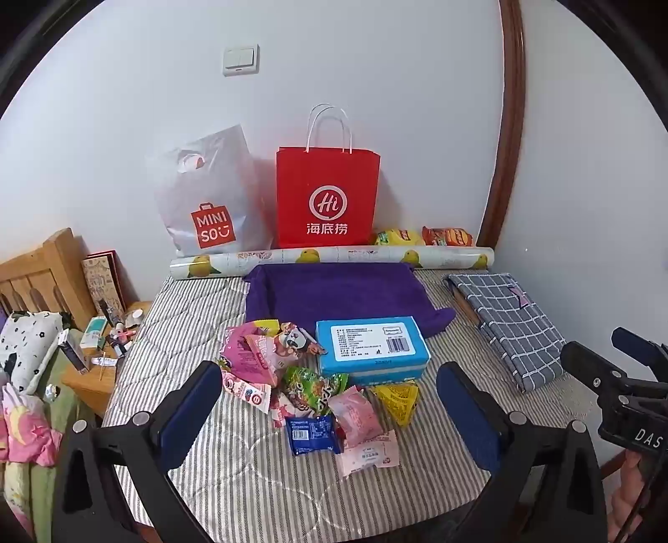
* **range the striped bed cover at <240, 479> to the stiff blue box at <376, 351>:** 247 mm.
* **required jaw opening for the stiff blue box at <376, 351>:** 99 mm.
